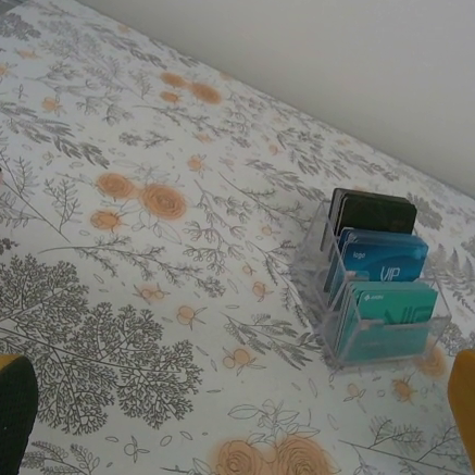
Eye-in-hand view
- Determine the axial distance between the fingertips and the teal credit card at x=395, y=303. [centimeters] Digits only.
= 19.7
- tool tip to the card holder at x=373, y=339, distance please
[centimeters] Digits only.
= 24.9
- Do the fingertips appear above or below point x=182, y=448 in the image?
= above
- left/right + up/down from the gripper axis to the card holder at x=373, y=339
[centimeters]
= right 10.0, then down 14.6
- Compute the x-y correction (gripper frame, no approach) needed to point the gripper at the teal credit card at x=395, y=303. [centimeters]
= right 12.0, then down 13.0
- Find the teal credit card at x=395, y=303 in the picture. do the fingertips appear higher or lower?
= lower
